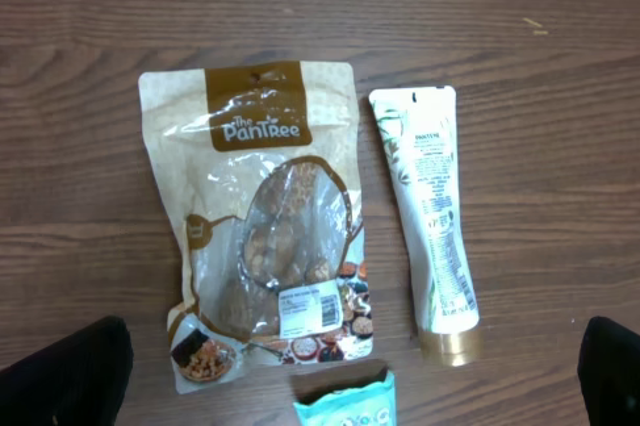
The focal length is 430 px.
Answer with the object that is smaller in real life, the package at (251,128) or the printed white label at (310,303).
The printed white label.
Measured from the package at (251,128), is the gold cap at (450,349) up or down in the camera frame?
Down.
Is the gold cap at (450,349) to the left or right of the package at (251,128) in the image?
Right.
Is the printed white label at (310,303) to the right of the gold cap at (450,349) or to the left of it, in the image?
Left.
